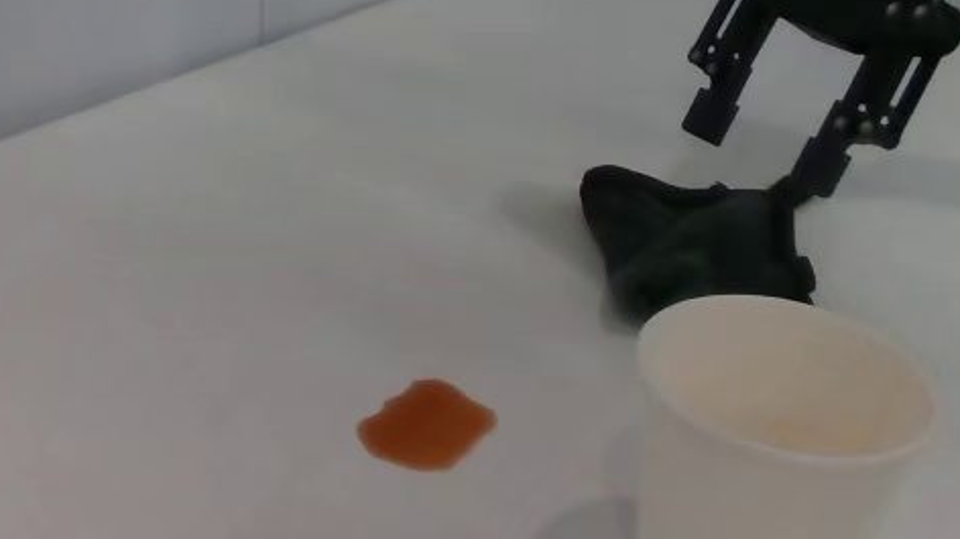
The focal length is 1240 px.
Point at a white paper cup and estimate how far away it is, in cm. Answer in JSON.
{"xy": [788, 417], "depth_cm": 34.2}
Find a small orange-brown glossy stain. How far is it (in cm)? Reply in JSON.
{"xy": [428, 428], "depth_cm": 41.0}
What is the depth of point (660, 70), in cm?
77.3
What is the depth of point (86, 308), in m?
0.460
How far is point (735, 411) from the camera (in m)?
0.345
